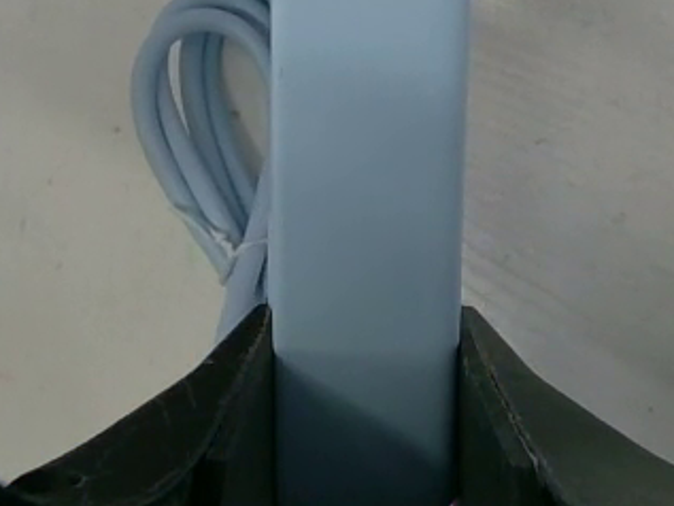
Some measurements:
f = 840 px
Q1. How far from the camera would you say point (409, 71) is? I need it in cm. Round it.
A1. 11 centimetres

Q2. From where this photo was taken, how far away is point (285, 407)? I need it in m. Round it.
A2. 0.12 metres

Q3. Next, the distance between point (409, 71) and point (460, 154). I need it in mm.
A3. 13 millimetres

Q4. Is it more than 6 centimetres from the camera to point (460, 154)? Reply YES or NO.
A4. YES

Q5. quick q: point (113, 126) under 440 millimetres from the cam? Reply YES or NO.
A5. YES

